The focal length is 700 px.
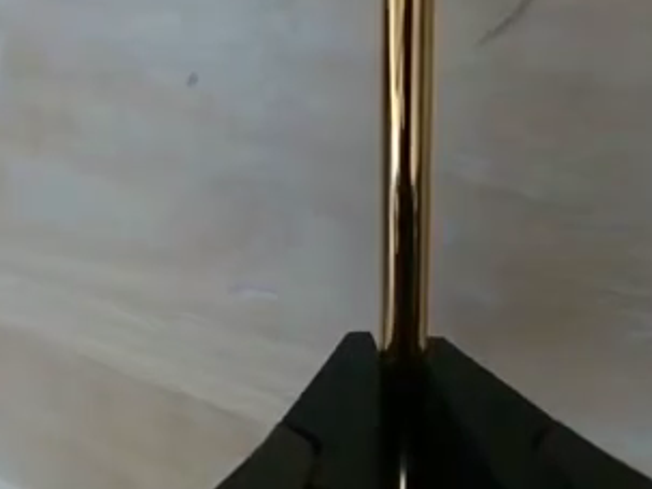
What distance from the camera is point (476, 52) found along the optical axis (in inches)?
3.79

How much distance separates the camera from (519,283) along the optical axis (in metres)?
0.101

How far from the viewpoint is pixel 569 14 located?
0.091m

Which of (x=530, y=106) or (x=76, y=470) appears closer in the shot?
(x=530, y=106)

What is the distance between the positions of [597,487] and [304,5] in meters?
0.075

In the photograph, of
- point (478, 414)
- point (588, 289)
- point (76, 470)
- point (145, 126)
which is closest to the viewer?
point (478, 414)

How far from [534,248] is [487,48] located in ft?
0.094

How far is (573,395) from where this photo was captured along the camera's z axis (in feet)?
0.342

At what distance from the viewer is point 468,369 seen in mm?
90

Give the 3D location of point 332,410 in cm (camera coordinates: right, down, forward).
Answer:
(0.1, 1.9, 7.9)

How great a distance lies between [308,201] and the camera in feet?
0.370

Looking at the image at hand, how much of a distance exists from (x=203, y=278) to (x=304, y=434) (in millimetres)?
57

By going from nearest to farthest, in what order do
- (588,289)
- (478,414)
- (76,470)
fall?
(478,414), (588,289), (76,470)

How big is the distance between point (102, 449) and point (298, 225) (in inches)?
2.81

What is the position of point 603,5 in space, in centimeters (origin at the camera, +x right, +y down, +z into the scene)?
(3.6, -3.1, 8.9)

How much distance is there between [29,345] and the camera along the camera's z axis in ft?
0.478

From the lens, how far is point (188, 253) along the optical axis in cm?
12.4

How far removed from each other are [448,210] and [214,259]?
0.043 m

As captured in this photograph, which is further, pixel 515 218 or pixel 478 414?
pixel 515 218

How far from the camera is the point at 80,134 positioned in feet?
0.405

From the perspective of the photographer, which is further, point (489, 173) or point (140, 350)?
point (140, 350)

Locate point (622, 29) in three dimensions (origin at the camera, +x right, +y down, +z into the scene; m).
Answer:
(0.038, -0.028, 0.090)
